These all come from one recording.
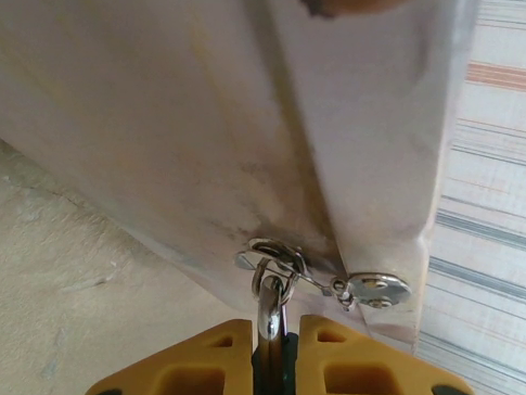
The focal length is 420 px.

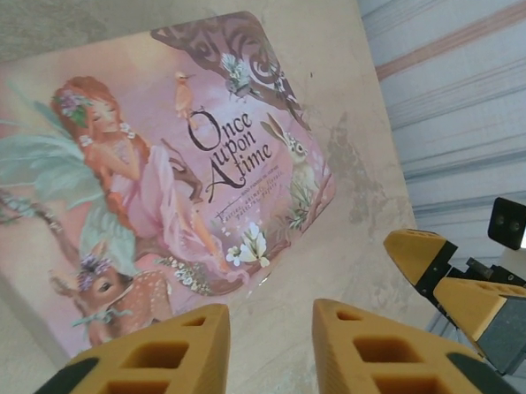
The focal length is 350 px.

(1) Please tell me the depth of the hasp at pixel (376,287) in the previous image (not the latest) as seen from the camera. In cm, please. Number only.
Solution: 8.7
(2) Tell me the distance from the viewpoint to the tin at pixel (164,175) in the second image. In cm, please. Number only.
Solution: 20.3
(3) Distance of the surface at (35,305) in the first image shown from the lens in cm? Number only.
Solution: 14.2
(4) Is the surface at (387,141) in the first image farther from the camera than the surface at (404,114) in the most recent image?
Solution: no
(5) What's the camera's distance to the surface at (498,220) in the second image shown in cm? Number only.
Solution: 31.2
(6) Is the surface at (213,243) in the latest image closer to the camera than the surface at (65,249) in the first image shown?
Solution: no
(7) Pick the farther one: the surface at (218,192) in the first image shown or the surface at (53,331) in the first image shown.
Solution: surface at (53,331) in the first image shown
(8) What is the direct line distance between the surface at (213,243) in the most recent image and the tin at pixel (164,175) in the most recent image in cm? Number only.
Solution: 5.3
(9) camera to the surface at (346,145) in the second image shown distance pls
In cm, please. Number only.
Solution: 51.8
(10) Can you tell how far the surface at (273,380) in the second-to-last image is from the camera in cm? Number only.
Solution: 7.3
